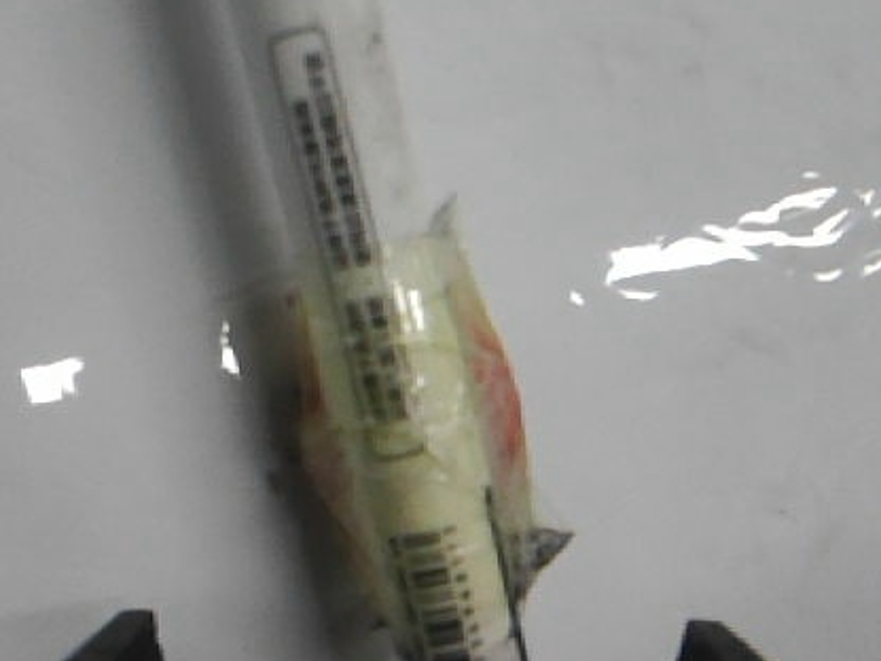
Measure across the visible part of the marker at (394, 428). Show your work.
True size ≈ 2.8 cm
Edges: (303, 454), (515, 394)
Apparent size = sqrt((515 - 303)^2 + (454 - 394)^2) = 220 px
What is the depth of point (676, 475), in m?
0.15
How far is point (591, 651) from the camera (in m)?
0.15
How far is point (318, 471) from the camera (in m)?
0.12
